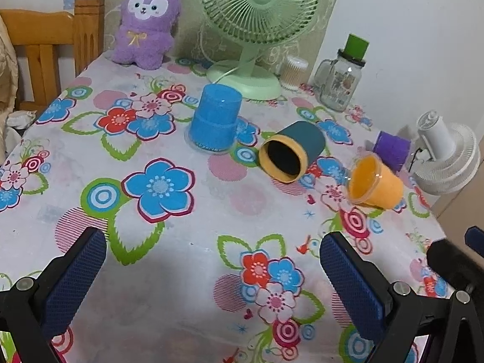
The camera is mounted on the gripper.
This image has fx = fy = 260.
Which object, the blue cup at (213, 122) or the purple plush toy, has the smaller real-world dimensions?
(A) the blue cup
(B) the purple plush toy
A
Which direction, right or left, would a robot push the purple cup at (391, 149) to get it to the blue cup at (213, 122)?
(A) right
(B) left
B
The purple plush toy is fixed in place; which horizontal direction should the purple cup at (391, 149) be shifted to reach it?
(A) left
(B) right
A
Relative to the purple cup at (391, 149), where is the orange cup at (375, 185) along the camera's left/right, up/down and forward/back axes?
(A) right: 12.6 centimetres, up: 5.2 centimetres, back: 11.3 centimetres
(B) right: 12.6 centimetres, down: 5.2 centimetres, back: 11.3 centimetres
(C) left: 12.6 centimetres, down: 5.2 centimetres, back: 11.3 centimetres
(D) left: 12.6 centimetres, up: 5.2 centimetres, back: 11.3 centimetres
C
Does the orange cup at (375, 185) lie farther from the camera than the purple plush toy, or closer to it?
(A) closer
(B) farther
A
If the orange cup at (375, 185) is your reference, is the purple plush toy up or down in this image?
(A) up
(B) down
A
